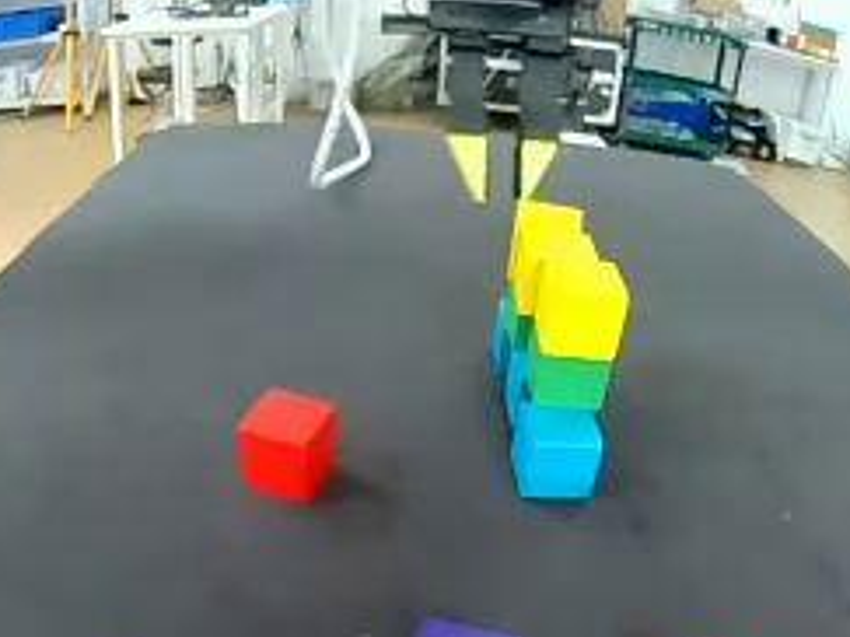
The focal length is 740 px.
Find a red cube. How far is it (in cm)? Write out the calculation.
Location: (285, 432)
Opposite edges: (282, 494), (290, 393)
Size in pixels = sqrt((290 - 282)^2 + (494 - 393)^2) = 101 px
Actual size: about 4.0 cm
Depth = focal length * actual size / size in pixels = 740 * 4.0 / 101 = 29.3 cm
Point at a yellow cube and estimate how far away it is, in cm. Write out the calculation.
Location: (578, 285)
Opposite edges: (540, 302), (627, 302)
Size in pixels = 627 - 540 = 87 px
Actual size: about 3.4 cm
Depth = focal length * actual size / size in pixels = 740 * 3.4 / 87 = 28.9 cm
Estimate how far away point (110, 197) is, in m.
0.574
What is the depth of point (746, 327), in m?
0.443
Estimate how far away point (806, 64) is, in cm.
391.9
